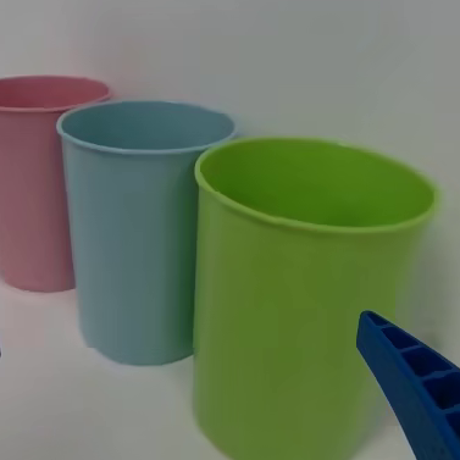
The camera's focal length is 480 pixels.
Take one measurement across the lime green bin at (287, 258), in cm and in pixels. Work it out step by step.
Physical size ~ 26.7 cm
Edge pixels: (231, 457), (329, 142)
Size in the image = sqrt((329 - 231)**2 + (457 - 142)**2) = 330 px
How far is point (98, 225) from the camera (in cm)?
41.5
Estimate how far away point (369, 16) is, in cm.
38.1
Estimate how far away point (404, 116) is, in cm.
38.9
